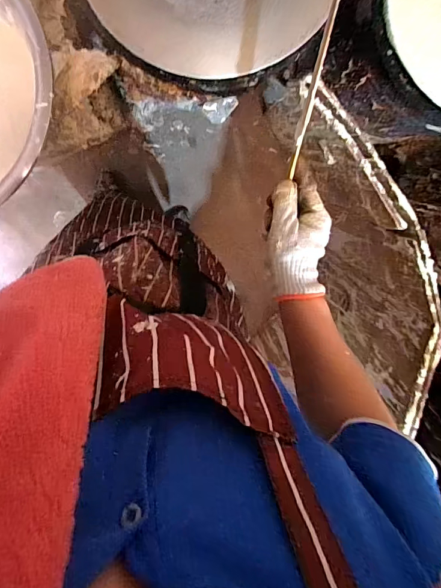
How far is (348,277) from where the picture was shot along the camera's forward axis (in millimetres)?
1085

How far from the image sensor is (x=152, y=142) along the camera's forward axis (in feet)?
4.13

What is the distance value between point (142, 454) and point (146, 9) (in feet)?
1.68

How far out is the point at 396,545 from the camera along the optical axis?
0.27 meters

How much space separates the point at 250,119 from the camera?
4.096 ft

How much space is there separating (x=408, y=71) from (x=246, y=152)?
0.85 m

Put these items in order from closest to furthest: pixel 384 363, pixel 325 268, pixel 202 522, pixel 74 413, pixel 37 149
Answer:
pixel 74 413 < pixel 202 522 < pixel 37 149 < pixel 384 363 < pixel 325 268

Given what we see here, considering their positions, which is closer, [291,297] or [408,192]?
[291,297]

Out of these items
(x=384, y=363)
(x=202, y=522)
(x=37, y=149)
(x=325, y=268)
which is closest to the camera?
(x=202, y=522)

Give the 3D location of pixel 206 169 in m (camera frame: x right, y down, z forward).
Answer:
(-0.057, -0.484, 1.329)

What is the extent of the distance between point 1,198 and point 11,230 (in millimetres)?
865

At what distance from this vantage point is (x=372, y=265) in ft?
3.11

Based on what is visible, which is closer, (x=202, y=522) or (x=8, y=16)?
(x=202, y=522)

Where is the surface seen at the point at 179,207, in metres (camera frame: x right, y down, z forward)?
(-0.160, -0.338, 1.333)

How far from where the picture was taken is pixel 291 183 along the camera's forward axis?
1.399 feet

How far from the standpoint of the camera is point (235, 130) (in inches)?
50.09

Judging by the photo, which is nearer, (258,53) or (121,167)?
(258,53)

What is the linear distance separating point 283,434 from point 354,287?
0.84m

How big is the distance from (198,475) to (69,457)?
8.1cm

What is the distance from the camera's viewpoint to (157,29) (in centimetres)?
42.9

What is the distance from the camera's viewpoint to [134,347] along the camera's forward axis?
0.27 metres

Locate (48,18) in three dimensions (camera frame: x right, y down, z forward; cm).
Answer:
(-34.3, -55.3, 58.7)

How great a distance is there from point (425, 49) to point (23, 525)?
65.5 cm
